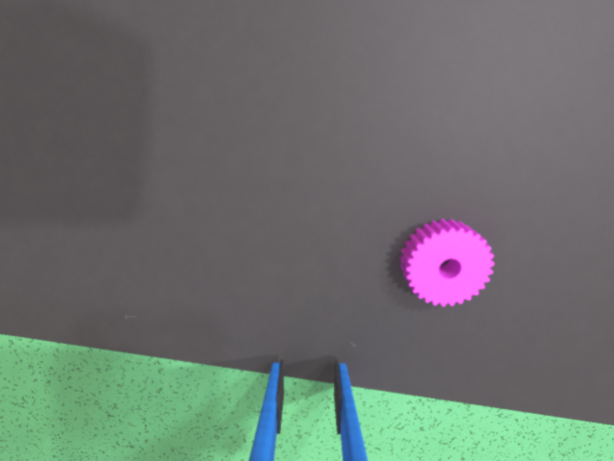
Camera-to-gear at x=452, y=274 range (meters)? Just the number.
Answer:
0.095
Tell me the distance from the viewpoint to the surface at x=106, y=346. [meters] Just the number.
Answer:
0.112
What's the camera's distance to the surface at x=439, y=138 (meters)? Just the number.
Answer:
0.088
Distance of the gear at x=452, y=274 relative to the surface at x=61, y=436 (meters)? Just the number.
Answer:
0.146
